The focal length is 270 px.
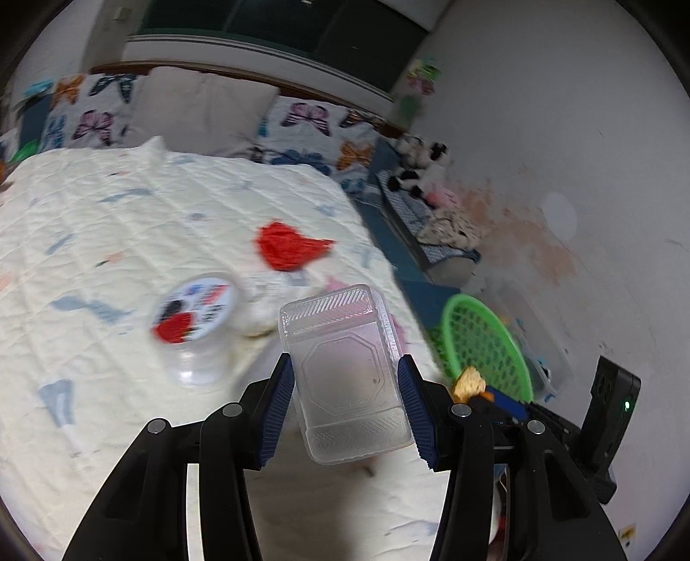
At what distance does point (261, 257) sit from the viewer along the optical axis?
30.6cm

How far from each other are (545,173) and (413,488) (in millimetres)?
1192

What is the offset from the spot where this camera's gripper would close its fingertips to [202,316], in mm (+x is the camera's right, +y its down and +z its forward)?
(-101, -18, 40)

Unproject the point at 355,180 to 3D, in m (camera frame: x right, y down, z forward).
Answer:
(0.053, -0.546, 1.198)

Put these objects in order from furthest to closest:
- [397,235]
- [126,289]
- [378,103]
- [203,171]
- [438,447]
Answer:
1. [378,103]
2. [397,235]
3. [203,171]
4. [126,289]
5. [438,447]

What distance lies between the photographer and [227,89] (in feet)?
2.41

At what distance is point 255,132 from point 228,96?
20.9 cm

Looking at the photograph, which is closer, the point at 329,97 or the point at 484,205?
the point at 484,205

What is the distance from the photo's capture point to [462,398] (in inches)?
8.34

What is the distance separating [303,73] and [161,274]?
6.080 feet

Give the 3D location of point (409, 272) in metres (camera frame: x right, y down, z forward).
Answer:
(0.272, -0.088, 1.082)

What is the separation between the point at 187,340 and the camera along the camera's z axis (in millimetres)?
154

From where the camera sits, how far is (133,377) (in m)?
0.15

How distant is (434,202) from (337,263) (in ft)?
3.28

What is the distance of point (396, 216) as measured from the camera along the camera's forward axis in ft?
4.16

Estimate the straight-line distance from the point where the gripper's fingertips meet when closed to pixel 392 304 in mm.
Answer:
238

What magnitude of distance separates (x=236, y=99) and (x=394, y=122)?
1.29 m

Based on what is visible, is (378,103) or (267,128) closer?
(267,128)

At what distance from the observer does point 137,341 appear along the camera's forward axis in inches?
6.77

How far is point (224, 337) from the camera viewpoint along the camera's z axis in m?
0.17

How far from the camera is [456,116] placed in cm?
117.1

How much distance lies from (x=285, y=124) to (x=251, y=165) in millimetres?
634

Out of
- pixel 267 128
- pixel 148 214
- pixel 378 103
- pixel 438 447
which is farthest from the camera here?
pixel 378 103

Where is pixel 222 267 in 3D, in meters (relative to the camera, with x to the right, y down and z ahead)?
(-0.133, -0.029, 0.270)

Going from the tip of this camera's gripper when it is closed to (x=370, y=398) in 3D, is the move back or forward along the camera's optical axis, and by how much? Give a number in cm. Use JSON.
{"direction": "back", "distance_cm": 2.5}

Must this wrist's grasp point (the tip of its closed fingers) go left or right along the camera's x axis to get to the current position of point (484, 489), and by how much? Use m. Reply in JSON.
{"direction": "right", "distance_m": 0.031}

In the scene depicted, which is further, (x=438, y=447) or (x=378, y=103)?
(x=378, y=103)
